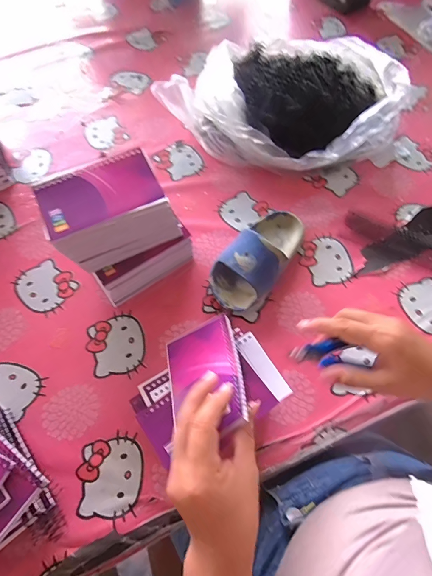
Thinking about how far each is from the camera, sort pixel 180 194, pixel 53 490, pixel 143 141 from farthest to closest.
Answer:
pixel 143 141 → pixel 180 194 → pixel 53 490

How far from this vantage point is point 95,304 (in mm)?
474

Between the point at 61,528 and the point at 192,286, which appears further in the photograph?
the point at 192,286

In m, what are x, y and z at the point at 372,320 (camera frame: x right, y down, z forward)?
(0.148, 0.031, 0.323)

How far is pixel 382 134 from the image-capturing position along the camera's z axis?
0.547m

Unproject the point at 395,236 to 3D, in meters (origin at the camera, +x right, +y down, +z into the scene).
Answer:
(0.270, -0.077, 0.510)

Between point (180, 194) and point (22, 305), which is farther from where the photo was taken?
point (180, 194)

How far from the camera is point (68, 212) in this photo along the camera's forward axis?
0.369m

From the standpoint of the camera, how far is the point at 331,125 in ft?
1.756

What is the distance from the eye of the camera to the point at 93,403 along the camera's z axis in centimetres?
41.9

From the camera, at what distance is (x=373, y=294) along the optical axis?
476mm

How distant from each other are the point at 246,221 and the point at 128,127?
300mm

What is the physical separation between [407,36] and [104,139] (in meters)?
0.694

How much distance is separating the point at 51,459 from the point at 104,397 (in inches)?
3.35

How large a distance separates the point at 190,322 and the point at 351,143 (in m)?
0.357

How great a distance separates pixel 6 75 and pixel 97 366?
64.9 cm

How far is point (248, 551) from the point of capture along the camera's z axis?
0.252m

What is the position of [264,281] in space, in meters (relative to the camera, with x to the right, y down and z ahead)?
(0.064, -0.008, 0.446)

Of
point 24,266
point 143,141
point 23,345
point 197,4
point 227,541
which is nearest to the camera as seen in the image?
point 227,541

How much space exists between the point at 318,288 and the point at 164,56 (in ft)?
1.954

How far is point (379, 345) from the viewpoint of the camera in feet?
0.991

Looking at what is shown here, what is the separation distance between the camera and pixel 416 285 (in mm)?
479

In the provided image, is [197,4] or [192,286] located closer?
[192,286]
